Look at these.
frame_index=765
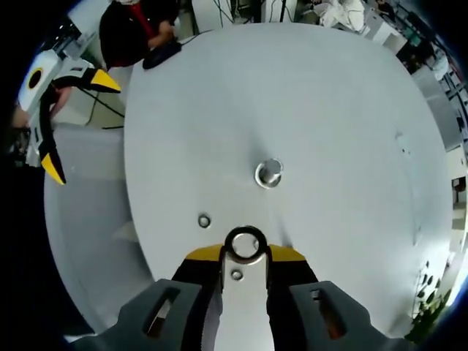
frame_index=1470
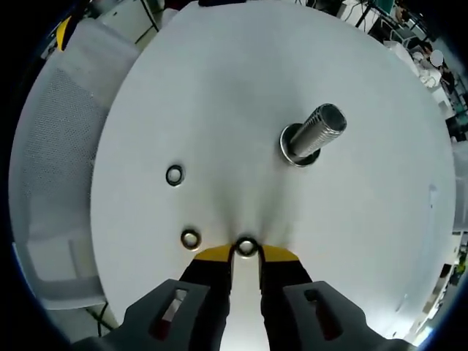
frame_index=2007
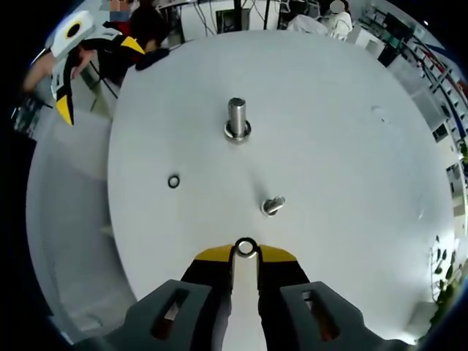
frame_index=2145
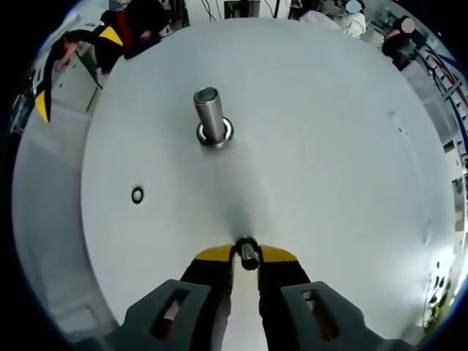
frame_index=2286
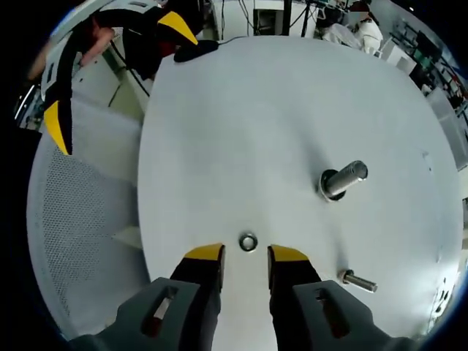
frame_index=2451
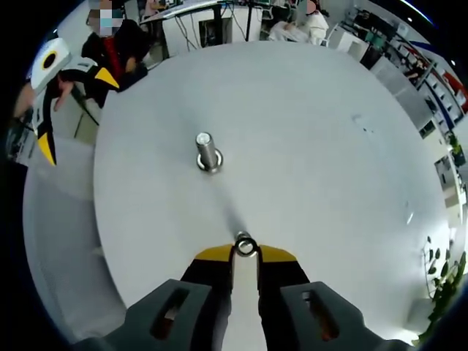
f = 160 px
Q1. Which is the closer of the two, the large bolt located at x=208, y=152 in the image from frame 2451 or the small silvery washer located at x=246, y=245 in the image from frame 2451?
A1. The small silvery washer.

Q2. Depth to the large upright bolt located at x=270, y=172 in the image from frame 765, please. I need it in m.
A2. Approx. 0.148m.

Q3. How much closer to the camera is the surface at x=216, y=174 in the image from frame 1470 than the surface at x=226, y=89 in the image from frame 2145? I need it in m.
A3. 0.049m.

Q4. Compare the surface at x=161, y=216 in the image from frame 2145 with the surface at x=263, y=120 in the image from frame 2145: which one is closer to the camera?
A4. The surface at x=161, y=216 in the image from frame 2145.

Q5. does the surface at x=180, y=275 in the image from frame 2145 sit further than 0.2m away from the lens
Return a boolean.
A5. False

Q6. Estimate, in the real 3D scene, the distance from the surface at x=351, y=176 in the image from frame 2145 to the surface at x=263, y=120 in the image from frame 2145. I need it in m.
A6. Approx. 0.123m.

